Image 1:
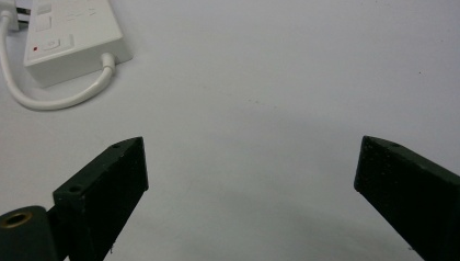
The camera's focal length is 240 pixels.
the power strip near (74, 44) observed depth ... 21.5cm
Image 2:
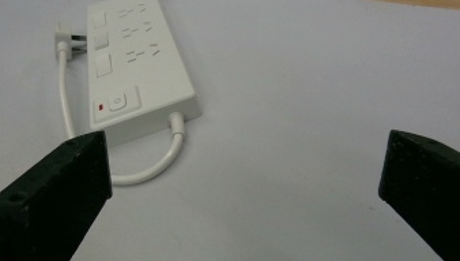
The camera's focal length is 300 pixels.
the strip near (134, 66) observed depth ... 25.9cm
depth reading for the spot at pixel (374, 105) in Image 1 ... 17.4cm
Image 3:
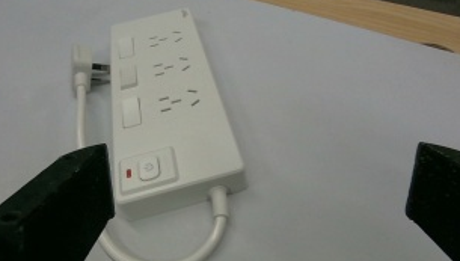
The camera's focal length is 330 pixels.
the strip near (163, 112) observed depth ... 24.9cm
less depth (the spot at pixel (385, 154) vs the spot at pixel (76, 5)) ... the spot at pixel (385, 154)
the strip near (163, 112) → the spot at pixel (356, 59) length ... 18.3cm
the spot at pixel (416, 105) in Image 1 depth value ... 17.1cm
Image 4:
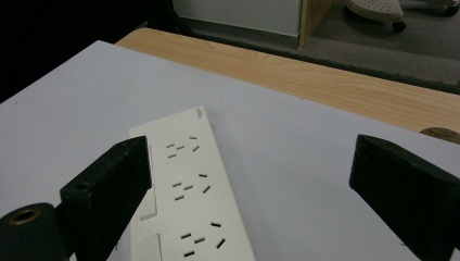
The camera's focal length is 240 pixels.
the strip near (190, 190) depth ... 19.5cm
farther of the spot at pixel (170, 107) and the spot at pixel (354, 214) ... the spot at pixel (170, 107)
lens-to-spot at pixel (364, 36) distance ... 136.0cm
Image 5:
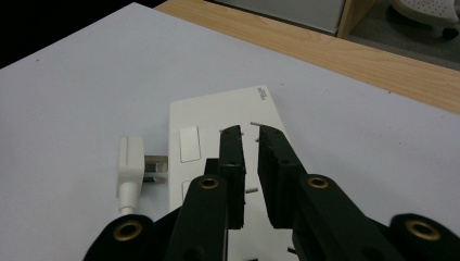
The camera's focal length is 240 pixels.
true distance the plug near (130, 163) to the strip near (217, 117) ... 7.1cm
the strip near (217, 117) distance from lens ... 18.4cm
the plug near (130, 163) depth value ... 15.2cm
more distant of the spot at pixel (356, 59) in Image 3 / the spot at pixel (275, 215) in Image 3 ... the spot at pixel (356, 59) in Image 3
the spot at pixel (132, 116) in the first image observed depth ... 18.6cm
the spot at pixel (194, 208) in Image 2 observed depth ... 19.6cm
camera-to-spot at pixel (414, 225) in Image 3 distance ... 20.0cm
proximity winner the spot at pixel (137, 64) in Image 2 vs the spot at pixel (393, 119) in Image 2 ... the spot at pixel (393, 119) in Image 2
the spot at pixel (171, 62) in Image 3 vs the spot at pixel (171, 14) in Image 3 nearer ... the spot at pixel (171, 62) in Image 3
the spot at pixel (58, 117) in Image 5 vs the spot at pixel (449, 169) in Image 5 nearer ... the spot at pixel (449, 169) in Image 5
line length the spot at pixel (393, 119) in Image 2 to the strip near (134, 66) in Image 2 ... 21.5cm
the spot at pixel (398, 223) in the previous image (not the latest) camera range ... 7.6cm
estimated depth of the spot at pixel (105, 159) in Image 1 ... 7.3cm
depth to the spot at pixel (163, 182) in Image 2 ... 21.1cm
